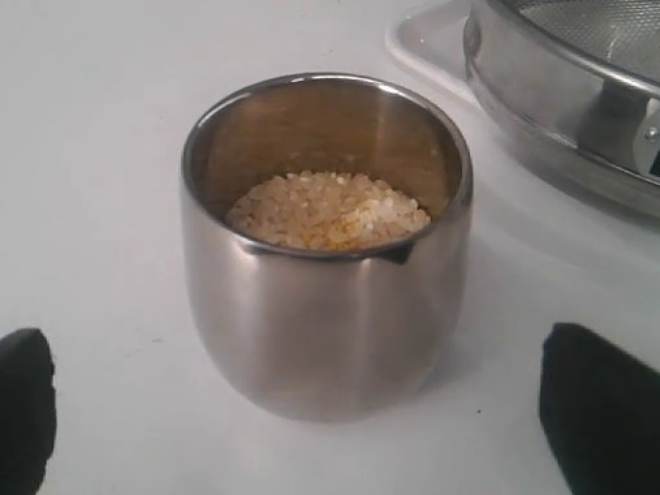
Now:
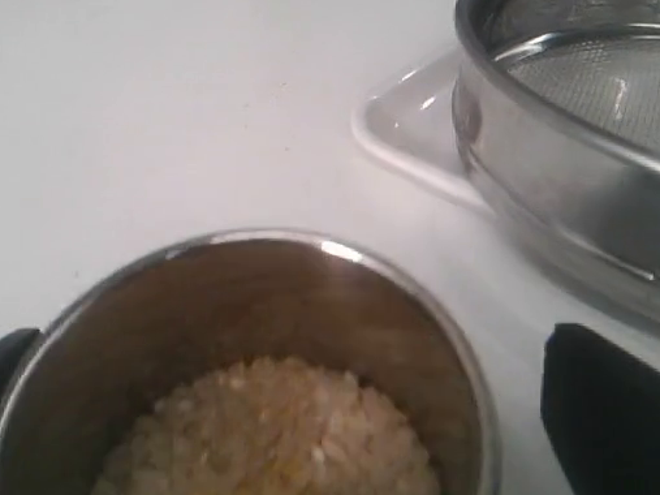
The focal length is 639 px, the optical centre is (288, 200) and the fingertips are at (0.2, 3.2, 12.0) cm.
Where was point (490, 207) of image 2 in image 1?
[480, 105]
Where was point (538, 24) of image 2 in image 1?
out of view
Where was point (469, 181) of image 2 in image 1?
[468, 85]
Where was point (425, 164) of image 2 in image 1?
[437, 70]
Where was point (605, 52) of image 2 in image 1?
[609, 1]
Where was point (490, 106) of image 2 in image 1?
[489, 27]
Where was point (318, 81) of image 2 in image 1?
[364, 2]
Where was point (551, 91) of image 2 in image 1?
[552, 28]
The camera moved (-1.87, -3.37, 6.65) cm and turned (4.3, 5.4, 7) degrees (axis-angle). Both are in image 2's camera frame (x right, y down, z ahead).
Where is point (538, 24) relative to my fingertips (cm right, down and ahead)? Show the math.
Match in image 1: out of view, so can't triangulate
Depth ≈ 28.3 cm
Right of the camera ≈ 10.9 cm
Down from the camera ≈ -7.7 cm
Offset = (right, down, depth) - fingertips = (10.9, -7.7, 28.3) - (0.2, 3.2, 12.0) = (10.7, -10.9, 16.3) cm
Is that point where the fingertips would close? no
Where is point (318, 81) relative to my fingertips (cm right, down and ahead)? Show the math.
Match in image 1: (364, 2)
Lens distortion: small
With the camera's turn undone = (364, 2) rotated by (-4.3, -5.4, -7) degrees = (281, 50)
Shift in x = 281 - 318 = -37 px
Pixels from centre = 281 - 288 = -7 px
Depth = (focal length · move right - pixels from centre · move ahead) / shift = (639 · (-1.87) - (-7) · 6.65) / (-37) = (-1194.93 - (-46.55)) / (-37) = -1148.38 / (-37) = 31.0 cm
Right of the camera = (x - centre x) · depth / focal length = (318 - 288) · 31.0 / 639 = 1.5 cm
Down from the camera = (y - centre y) · depth / focal length = (81 - 200) · 31.0 / 639 = -5.8 cm
Offset = (right, down, depth) - fingertips = (1.5, -5.8, 31.0) - (0.2, 3.2, 12.0) = (1.3, -9.0, 19.0) cm
Is that point where the fingertips would close? no
